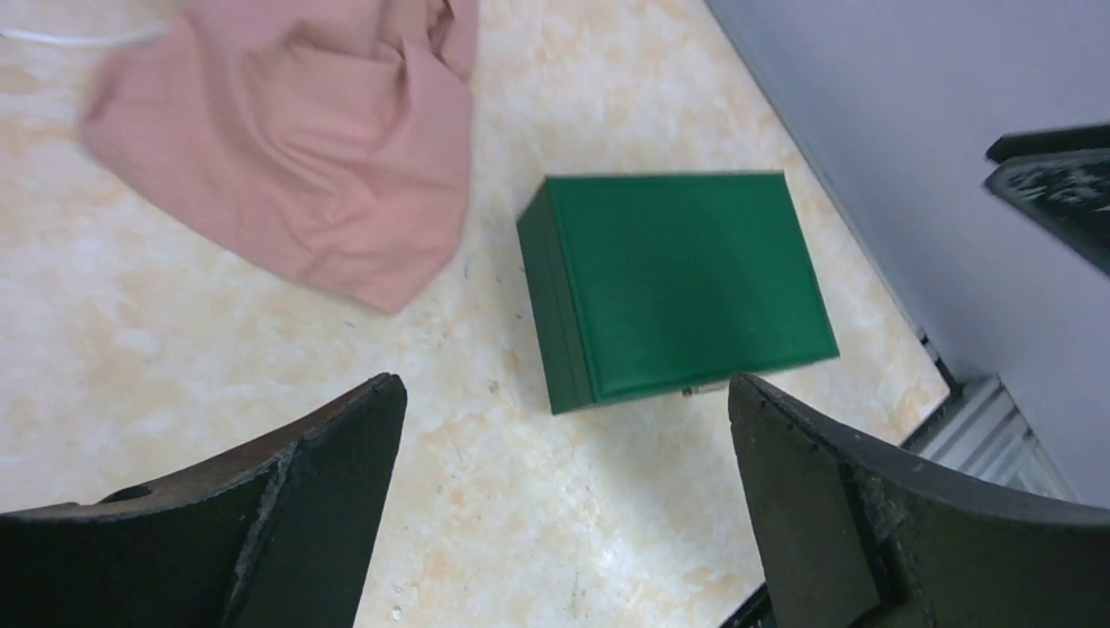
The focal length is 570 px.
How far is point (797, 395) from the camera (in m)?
0.555
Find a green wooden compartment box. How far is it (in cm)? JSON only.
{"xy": [676, 293], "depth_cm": 42.4}
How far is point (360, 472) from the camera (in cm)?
11.8
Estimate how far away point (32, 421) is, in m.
0.344
